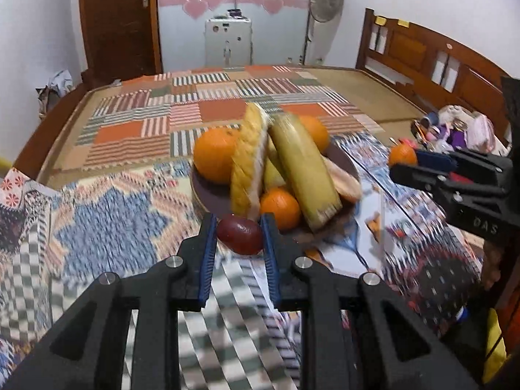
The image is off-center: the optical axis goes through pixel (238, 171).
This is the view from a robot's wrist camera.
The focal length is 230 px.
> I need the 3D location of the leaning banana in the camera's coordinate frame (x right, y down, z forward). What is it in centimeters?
[5.5, 0.6, 19.0]
